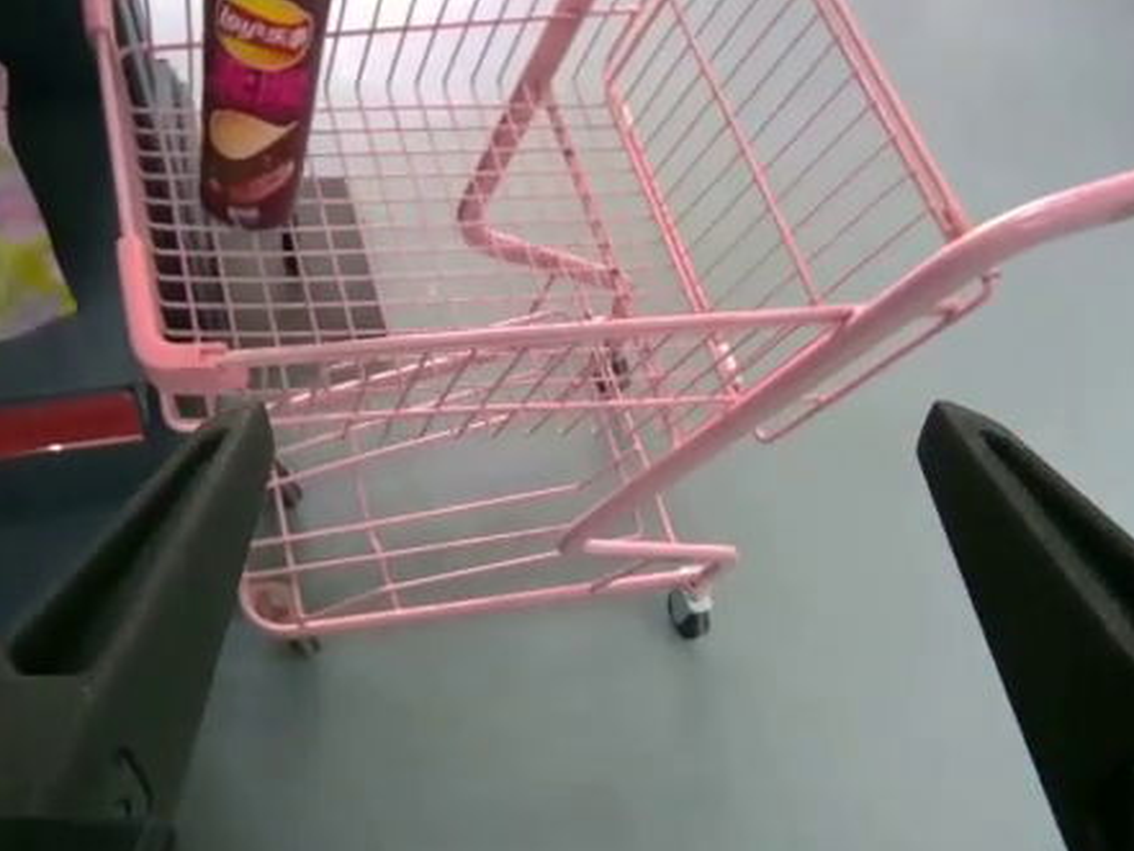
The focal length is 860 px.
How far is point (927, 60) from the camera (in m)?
1.899
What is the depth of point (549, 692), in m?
1.122
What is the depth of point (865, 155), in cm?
168.4
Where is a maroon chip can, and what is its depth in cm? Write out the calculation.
Pixel: (263, 101)
Edges: (204, 106), (311, 115)
Size in the image = √((311 − 204)² + (115 − 106)²) = 107 px
Real size ≈ 6.1 cm
Depth = focal length × real size / size in the image = 860 × 6.1 / 107 = 49.0 cm
